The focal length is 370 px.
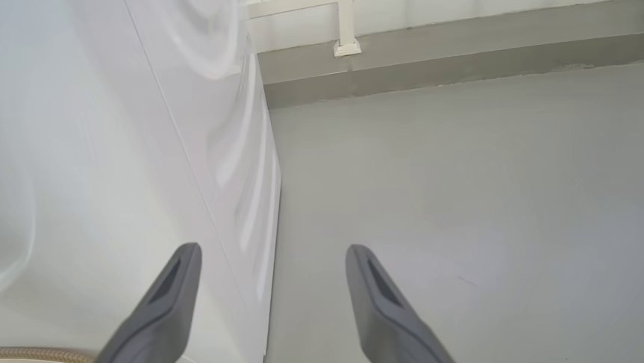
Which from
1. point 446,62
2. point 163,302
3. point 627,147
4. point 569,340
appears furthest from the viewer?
point 446,62

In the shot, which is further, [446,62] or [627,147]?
[446,62]

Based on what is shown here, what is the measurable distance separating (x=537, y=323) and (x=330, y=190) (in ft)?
1.188

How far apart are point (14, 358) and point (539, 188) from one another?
2.531ft

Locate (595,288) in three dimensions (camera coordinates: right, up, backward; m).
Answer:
(0.338, -0.134, -0.495)

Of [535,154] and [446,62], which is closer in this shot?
[535,154]

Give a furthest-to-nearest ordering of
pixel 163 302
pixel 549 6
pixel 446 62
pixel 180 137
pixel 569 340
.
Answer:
1. pixel 549 6
2. pixel 446 62
3. pixel 569 340
4. pixel 180 137
5. pixel 163 302

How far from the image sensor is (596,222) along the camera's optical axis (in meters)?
0.581

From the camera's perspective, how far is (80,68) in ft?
0.528

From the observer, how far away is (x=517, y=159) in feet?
2.349

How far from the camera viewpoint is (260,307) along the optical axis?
0.427m

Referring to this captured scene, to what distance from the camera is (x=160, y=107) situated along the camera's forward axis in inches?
8.61

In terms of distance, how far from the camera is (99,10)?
163mm

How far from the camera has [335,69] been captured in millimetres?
905

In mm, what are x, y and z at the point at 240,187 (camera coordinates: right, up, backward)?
(-90, -6, -393)

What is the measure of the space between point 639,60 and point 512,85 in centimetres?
30.1

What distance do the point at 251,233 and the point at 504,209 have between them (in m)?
0.420

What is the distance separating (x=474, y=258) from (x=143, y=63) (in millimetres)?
505

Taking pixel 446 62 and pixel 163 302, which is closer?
pixel 163 302

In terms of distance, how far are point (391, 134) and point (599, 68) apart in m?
0.518

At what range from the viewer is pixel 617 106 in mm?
805

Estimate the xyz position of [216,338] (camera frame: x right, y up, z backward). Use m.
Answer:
(-0.097, -0.146, -0.321)

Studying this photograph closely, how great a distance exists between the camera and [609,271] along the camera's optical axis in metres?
0.513
